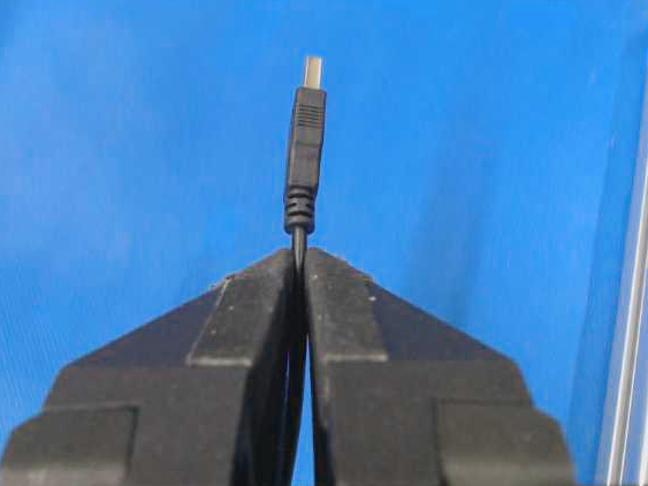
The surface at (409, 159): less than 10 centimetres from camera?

No

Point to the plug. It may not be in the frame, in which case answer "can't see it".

(306, 141)

